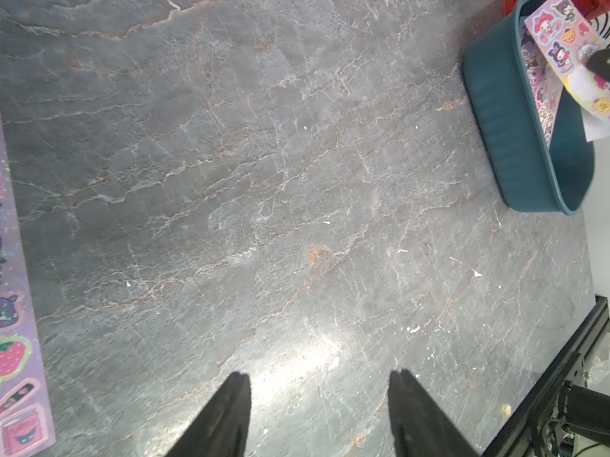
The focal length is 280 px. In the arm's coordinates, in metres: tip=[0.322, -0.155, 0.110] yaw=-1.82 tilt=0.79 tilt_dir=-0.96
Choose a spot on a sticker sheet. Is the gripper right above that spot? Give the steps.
Sticker sheet: at (566, 37)
Spot straight below the gripper: (231, 322)
Error right in the image ≈ 0.336 m
Error up in the image ≈ 0.263 m
Image right, in the arm's axes = (cos(yaw), sin(yaw)) = (cos(-1.82), sin(-1.82)) = (-0.247, -0.969)
Image up, in the arm's axes = (-sin(yaw), cos(yaw)) = (0.969, -0.247)
Move = error right × image right + error up × image up = 0.336 × (-0.247, -0.969) + 0.263 × (0.969, -0.247) = (0.172, -0.391) m
Goal = tip + move = (0.322, -0.155) + (0.172, -0.391) = (0.494, -0.546) m
Length of the move = √(0.172² + (-0.391)²) = 0.427 m
Lined up (within 0.02 m)? 0.427 ≥ 0.02, so no
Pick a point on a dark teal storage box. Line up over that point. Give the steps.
Dark teal storage box: at (544, 177)
Spot straight below the gripper: (231, 322)
Error right in the image ≈ 0.335 m
Error up in the image ≈ 0.121 m
Image right, in the arm's axes = (cos(yaw), sin(yaw)) = (cos(-1.82), sin(-1.82)) = (-0.247, -0.969)
Image up, in the arm's axes = (-sin(yaw), cos(yaw)) = (0.969, -0.247)
Move = error right × image right + error up × image up = 0.335 × (-0.247, -0.969) + 0.121 × (0.969, -0.247) = (0.035, -0.355) m
Goal = tip + move = (0.322, -0.155) + (0.035, -0.355) = (0.357, -0.510) m
Length of the move = √(0.035² + (-0.355)²) = 0.357 m
Lined up before moving (within 0.02 m)? 0.357 ≥ 0.02, so no
